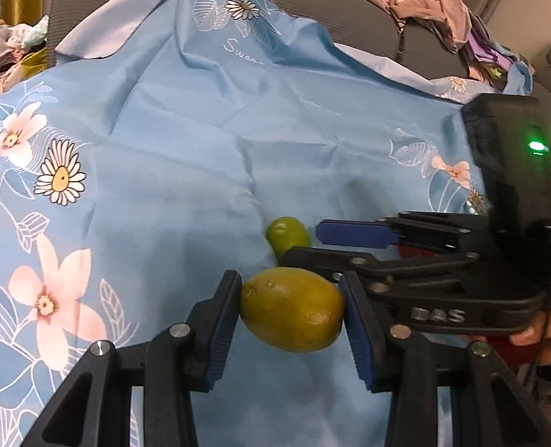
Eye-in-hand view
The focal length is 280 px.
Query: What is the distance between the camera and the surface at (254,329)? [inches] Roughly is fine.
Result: roughly 4 inches
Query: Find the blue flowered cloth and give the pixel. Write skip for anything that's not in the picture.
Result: (158,166)
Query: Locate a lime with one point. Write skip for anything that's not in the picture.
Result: (288,231)
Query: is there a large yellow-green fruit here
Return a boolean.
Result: true
